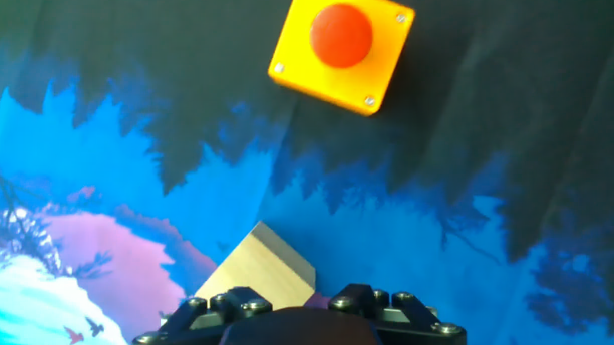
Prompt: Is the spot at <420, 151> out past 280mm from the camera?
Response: Yes.

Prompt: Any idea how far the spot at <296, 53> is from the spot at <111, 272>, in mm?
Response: 234

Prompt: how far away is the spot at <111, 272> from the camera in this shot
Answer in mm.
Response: 373

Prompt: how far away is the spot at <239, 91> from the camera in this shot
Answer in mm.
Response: 360

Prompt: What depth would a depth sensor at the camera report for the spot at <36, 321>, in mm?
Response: 378

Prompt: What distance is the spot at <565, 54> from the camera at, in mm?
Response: 350

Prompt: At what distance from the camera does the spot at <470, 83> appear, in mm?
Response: 354

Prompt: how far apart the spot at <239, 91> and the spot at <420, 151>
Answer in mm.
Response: 152

